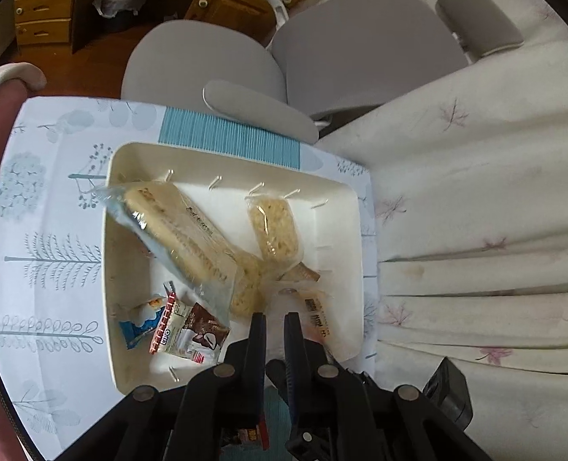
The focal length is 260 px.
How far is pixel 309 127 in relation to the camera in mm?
454

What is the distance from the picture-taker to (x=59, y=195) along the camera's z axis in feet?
0.702

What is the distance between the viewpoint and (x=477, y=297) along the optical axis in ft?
1.084

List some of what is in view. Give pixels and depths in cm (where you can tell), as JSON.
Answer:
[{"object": "bin", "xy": [340, 206], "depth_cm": 39.1}, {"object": "printed tablecloth", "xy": [44, 231]}]

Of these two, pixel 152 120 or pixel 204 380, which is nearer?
pixel 204 380

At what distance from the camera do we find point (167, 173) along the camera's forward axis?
274 mm

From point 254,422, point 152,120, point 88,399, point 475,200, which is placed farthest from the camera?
point 475,200

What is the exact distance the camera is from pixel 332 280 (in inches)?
15.47

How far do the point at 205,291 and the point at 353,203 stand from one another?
10.04 inches

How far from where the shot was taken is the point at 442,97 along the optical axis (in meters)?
0.328

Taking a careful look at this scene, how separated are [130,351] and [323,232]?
0.326 metres

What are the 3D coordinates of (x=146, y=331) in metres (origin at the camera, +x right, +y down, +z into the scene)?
(-0.147, 0.105, 0.234)

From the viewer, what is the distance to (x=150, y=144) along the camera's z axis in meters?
0.208

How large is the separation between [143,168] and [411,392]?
0.968ft

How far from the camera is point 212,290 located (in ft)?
0.689

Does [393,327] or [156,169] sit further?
[393,327]

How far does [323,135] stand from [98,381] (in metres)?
0.634

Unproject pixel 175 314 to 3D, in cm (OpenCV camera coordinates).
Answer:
(-11.4, 8.6, 24.6)
